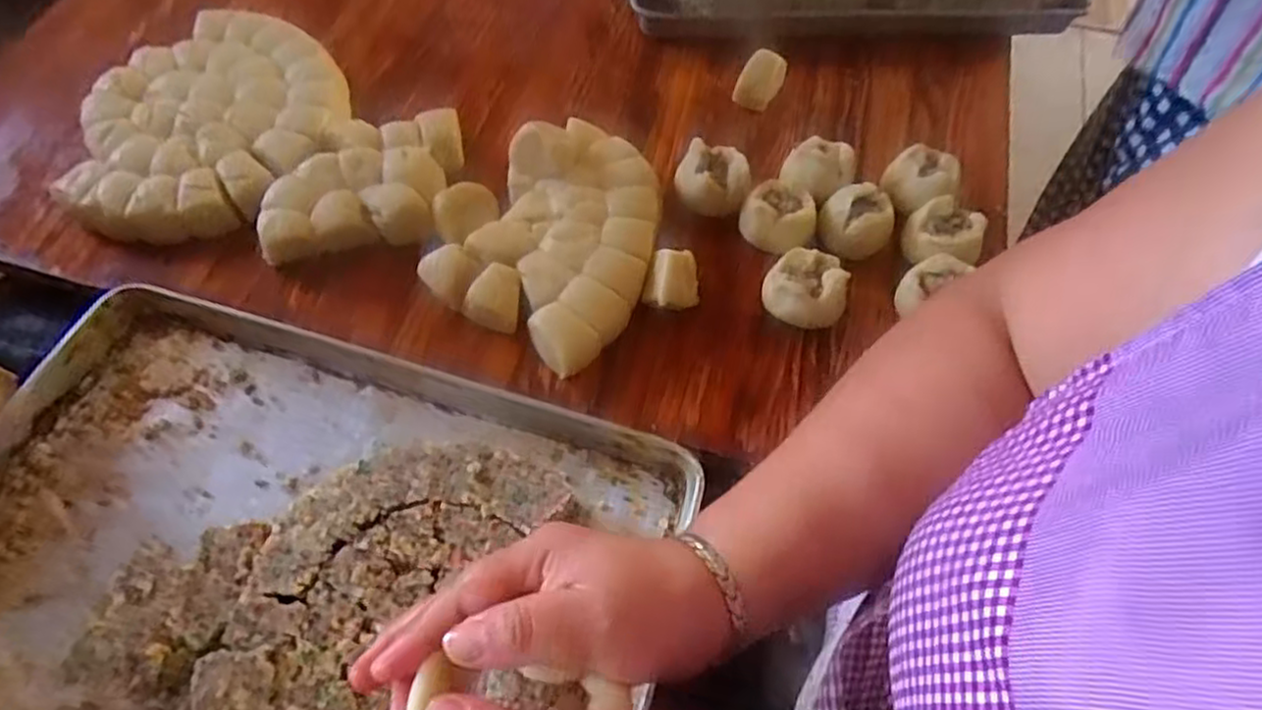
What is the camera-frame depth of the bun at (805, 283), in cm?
70.7
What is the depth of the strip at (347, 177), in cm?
75.9
